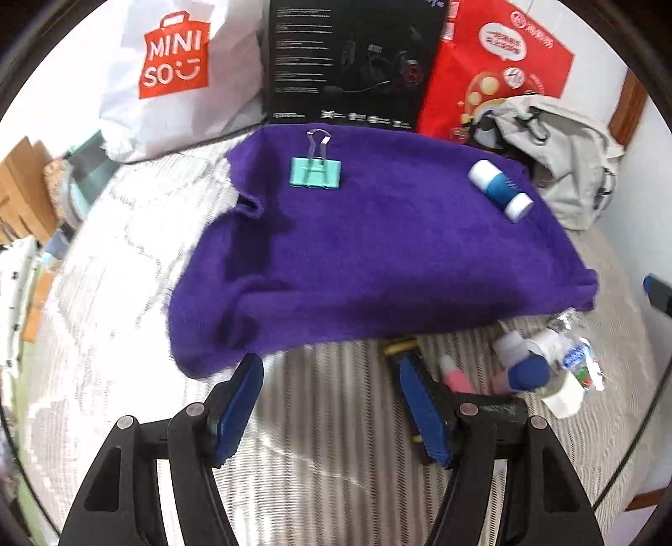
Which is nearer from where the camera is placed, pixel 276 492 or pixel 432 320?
pixel 276 492

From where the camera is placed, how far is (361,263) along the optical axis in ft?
0.59

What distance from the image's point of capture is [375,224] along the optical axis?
201 millimetres

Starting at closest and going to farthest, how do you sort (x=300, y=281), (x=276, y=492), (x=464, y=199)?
(x=276, y=492) < (x=300, y=281) < (x=464, y=199)

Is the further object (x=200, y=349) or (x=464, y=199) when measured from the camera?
(x=464, y=199)

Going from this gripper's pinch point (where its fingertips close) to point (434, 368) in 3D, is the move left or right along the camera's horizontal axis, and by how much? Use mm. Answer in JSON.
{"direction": "right", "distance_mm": 65}

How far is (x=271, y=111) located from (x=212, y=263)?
272 millimetres

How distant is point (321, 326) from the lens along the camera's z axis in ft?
0.46

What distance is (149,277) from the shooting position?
167mm

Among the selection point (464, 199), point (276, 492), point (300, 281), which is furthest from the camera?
point (464, 199)

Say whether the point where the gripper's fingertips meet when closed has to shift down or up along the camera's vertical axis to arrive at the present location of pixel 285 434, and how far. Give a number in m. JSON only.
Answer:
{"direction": "down", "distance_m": 0.044}

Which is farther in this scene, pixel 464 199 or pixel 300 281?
pixel 464 199

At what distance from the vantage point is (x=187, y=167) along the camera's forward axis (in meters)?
0.24

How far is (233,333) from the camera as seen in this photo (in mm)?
124

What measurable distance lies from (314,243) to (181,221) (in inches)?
4.98

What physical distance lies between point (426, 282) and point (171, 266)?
0.19 metres

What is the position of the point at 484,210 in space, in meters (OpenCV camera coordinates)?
(0.165, -0.088, 0.234)

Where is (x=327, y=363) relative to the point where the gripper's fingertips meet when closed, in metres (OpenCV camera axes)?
(-0.002, 0.007, 0.017)

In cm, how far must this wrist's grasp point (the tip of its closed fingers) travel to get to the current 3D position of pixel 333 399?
2.7

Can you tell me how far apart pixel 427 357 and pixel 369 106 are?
0.31 m

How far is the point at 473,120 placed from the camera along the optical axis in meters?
0.26

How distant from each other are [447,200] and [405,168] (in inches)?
2.30

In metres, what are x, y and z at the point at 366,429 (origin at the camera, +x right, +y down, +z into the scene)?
(0.020, 0.077, 0.129)

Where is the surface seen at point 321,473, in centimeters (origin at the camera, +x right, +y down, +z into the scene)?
(-0.6, 9.9, 11.4)

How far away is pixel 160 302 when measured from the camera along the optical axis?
0.16 m

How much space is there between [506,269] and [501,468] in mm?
166

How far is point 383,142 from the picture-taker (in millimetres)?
241
